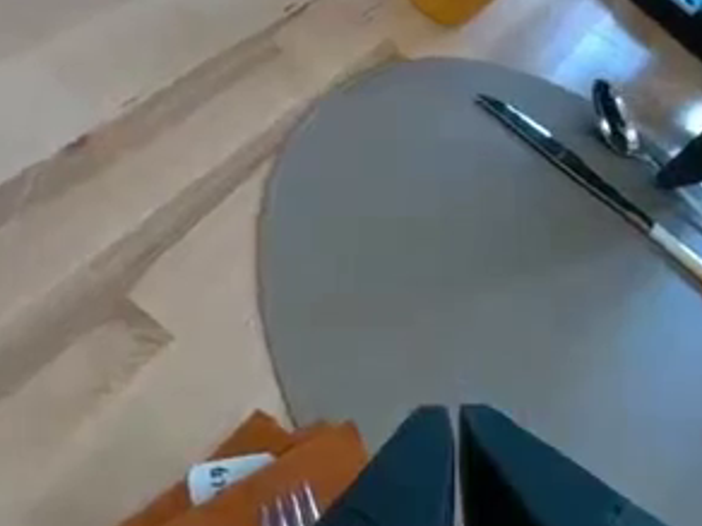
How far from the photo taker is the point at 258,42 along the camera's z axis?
0.41 m

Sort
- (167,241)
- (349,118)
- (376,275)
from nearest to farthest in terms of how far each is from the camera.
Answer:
(167,241) → (376,275) → (349,118)

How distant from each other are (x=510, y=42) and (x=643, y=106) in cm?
11.3

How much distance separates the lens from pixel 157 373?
28.2 cm

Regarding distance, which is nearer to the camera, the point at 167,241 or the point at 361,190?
the point at 167,241

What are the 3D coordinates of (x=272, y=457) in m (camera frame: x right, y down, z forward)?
(-0.028, 0.069, 0.272)

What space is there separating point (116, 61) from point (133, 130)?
40mm

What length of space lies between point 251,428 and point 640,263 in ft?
0.89

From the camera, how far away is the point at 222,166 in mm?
350

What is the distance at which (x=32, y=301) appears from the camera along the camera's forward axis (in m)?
0.28

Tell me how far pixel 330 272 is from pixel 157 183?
3.24 inches

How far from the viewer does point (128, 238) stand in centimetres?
30.8

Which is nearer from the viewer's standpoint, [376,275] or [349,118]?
[376,275]

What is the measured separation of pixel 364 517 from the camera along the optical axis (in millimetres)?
70

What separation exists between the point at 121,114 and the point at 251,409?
143mm

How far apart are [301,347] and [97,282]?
8.3cm

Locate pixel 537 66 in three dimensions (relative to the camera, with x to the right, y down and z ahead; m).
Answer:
(0.123, -0.129, 0.520)

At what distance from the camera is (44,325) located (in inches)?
10.76

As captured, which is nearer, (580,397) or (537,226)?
(580,397)

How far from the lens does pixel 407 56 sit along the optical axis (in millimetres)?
461

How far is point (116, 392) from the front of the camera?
0.27m

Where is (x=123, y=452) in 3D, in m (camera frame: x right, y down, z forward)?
(-0.077, 0.064, 0.260)

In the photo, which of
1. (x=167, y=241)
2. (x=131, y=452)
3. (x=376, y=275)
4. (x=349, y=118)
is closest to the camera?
(x=131, y=452)
